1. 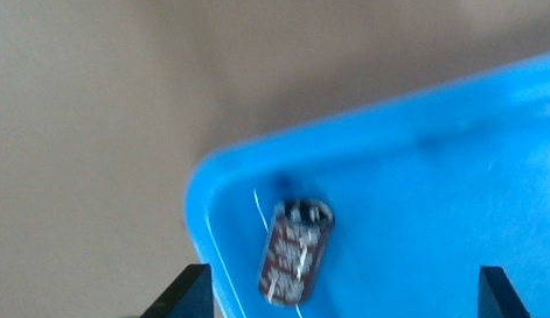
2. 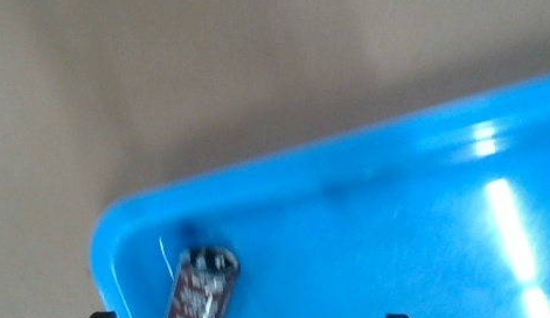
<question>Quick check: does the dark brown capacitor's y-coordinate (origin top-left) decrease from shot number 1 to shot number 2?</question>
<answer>no</answer>
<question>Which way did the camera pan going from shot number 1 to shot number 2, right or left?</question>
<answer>right</answer>
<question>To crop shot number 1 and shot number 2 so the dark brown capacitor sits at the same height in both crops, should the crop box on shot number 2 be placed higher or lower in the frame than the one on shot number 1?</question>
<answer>lower</answer>
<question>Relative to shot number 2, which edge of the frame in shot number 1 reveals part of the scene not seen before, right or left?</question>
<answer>left</answer>
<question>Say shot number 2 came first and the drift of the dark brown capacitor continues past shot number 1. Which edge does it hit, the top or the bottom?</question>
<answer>the top</answer>
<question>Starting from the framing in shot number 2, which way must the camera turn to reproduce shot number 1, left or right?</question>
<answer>left</answer>
